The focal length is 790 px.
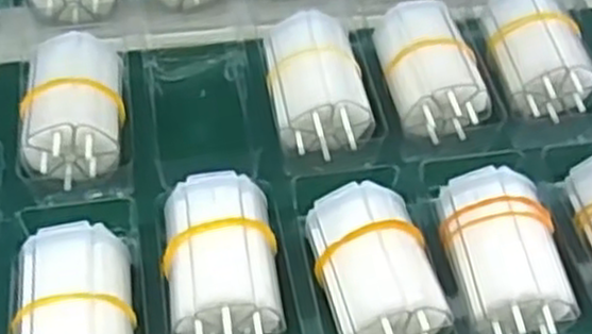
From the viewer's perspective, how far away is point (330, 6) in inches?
15.93

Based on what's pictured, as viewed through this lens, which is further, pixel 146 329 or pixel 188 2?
pixel 188 2

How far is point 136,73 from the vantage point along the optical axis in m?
0.374

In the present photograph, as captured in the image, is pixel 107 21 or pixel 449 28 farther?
pixel 107 21

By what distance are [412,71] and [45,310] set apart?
0.585 feet

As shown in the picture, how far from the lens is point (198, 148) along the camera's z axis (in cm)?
34.5

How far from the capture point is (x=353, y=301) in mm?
270

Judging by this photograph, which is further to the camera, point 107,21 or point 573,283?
point 107,21

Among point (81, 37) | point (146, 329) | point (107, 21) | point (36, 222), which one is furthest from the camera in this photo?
point (107, 21)

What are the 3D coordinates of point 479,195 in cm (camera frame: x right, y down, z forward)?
(6.8, 1.0, 29.4)

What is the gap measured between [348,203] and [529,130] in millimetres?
110

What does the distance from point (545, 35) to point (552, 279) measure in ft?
0.391

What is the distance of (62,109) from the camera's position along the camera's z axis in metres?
0.309

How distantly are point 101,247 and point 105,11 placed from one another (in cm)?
15.0

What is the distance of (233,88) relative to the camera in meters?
0.366

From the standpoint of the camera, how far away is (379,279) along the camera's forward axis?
272mm

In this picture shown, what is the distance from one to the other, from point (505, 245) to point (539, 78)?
0.308 ft

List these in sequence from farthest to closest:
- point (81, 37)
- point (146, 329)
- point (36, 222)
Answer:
point (81, 37) > point (36, 222) > point (146, 329)

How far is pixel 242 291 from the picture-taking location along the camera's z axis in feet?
0.868

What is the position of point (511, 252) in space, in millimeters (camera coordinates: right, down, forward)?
(77, 30, 282)

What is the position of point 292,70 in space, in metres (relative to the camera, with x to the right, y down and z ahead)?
(-0.001, -0.041, 0.338)

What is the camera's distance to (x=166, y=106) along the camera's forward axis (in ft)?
1.182

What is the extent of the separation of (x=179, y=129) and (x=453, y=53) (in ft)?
0.410
